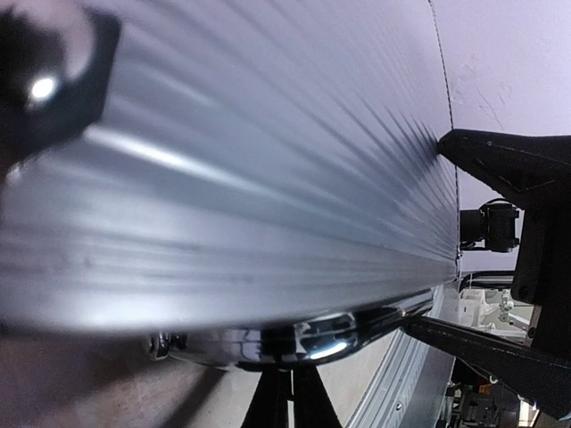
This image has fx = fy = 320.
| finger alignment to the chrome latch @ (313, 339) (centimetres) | 0.6 to the right, 2.0 up |
